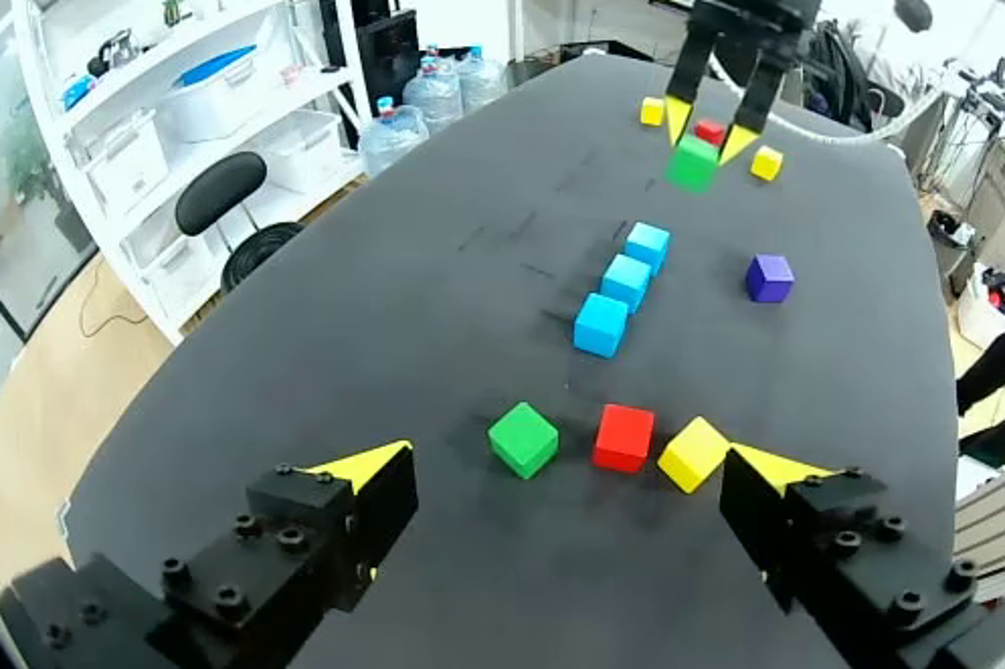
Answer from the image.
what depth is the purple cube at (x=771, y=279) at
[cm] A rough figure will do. The estimated depth of the purple cube at (x=771, y=279) from the camera is 32cm.
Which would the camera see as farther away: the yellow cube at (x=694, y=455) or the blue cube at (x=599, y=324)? In this photo, of the yellow cube at (x=694, y=455) and the blue cube at (x=599, y=324), the more distant one is the blue cube.
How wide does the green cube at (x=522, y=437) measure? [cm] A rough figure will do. A gripper closing on the green cube at (x=522, y=437) needs an opening of about 4cm.
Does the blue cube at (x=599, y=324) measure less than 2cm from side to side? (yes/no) No.
